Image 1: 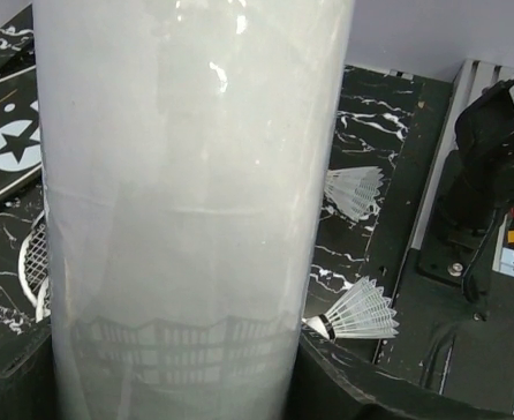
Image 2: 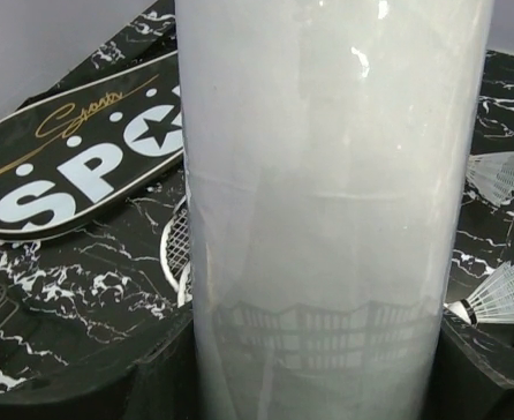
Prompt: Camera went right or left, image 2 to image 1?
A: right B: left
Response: A: right

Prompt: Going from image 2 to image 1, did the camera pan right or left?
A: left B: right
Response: B: right

